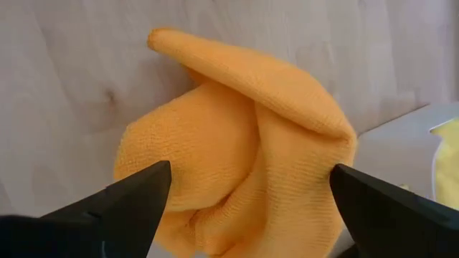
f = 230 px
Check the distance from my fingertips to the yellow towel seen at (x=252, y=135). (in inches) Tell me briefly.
The yellow towel seen at (x=252, y=135) is located 0.8 inches from the end effector's fingertips.
